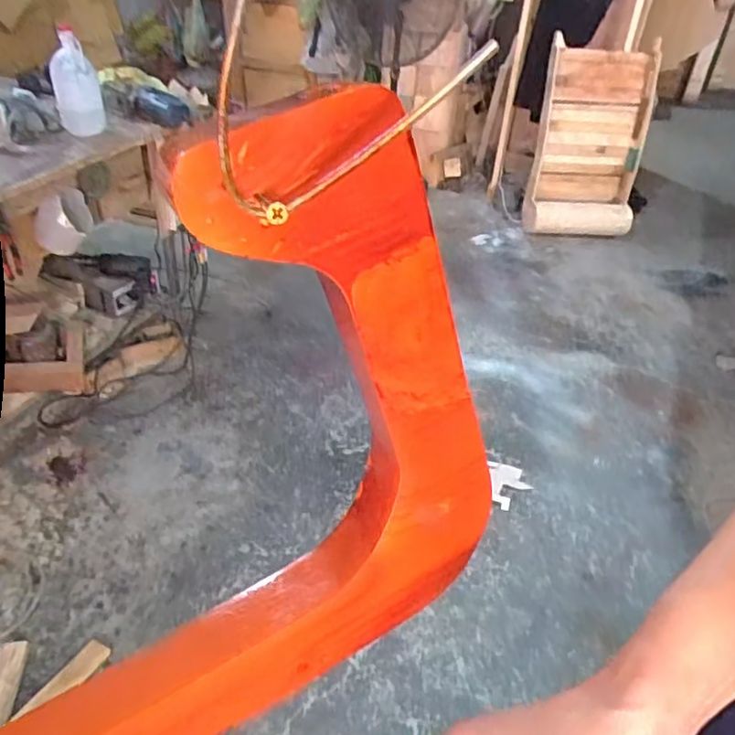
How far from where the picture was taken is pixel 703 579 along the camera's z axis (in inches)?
11.94

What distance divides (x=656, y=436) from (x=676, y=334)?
587 millimetres

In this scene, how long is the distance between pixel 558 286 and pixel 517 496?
1113 mm

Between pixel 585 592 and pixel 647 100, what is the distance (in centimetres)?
197.1

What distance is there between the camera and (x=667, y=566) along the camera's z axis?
1555mm

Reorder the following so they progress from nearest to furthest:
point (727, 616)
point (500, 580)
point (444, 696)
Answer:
1. point (727, 616)
2. point (444, 696)
3. point (500, 580)

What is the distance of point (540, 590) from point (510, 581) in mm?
70

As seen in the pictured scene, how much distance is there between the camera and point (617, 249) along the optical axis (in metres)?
2.665

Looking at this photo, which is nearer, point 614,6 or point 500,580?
point 500,580

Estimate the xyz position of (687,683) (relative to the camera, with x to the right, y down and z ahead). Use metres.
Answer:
(0.146, 0.144, 0.282)

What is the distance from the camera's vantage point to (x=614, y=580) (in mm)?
1480

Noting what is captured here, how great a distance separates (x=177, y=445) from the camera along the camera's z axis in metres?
1.706

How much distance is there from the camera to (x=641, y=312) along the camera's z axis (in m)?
2.327

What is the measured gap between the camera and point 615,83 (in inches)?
100.27

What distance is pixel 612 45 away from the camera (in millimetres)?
2494

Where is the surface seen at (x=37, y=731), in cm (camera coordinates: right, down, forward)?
(-19.7, 21.7, 36.7)

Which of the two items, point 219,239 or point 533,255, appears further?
point 533,255

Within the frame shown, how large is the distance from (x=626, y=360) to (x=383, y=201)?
79.53 inches

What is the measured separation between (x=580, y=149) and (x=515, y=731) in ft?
8.912

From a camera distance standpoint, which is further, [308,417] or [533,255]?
[533,255]

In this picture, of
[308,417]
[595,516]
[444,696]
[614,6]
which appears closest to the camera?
[444,696]

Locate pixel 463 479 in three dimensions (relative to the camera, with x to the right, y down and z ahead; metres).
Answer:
(0.060, 0.069, 0.382)

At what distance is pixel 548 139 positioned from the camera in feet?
8.594
